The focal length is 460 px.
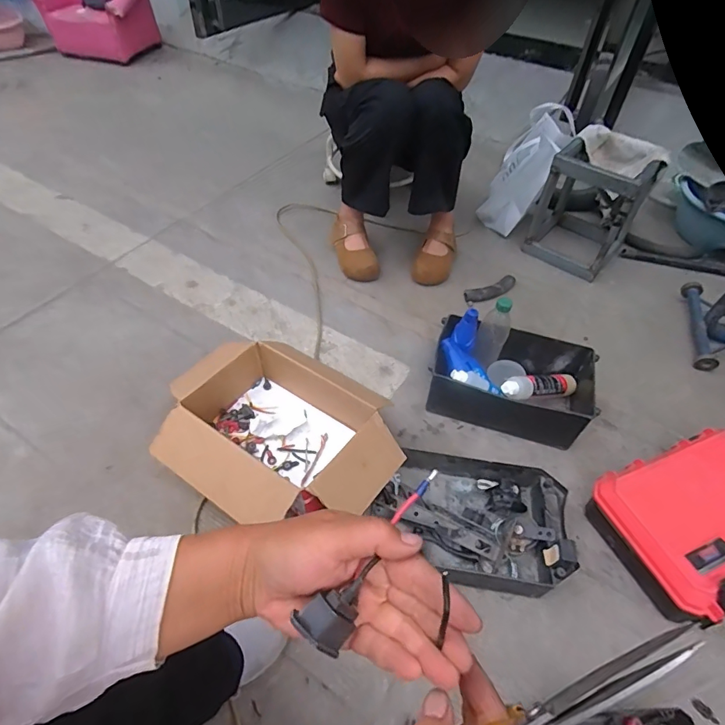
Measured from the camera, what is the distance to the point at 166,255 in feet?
4.59

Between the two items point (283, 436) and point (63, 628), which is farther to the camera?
point (283, 436)

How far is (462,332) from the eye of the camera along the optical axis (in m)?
1.02

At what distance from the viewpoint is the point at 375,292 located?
4.332 ft

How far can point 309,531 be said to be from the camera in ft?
0.94

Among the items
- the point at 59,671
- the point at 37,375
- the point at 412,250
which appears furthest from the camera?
the point at 412,250

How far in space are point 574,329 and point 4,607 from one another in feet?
4.18

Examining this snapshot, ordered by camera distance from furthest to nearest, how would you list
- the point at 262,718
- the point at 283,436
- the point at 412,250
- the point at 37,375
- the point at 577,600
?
1. the point at 412,250
2. the point at 37,375
3. the point at 283,436
4. the point at 577,600
5. the point at 262,718

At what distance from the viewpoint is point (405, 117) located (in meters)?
1.11

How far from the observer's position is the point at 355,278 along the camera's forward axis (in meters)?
1.36

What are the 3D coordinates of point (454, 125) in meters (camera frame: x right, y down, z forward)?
(0.231, -0.592, 1.163)

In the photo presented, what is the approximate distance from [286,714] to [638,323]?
49.00 inches

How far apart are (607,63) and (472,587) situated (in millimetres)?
1643

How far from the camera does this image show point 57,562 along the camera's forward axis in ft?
0.91

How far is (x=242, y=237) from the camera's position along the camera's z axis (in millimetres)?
1627

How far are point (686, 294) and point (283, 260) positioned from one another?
3.753ft

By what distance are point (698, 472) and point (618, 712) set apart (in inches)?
17.09

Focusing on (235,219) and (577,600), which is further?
(235,219)

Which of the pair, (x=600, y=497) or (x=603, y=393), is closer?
(x=600, y=497)

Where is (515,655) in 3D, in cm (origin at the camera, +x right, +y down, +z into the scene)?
(24.9, 47.5, 75.3)

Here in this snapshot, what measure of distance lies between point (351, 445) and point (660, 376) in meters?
0.87

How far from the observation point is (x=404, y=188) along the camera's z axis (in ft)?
5.19

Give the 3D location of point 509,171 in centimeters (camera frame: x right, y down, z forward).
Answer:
(46.1, -60.0, 145.8)
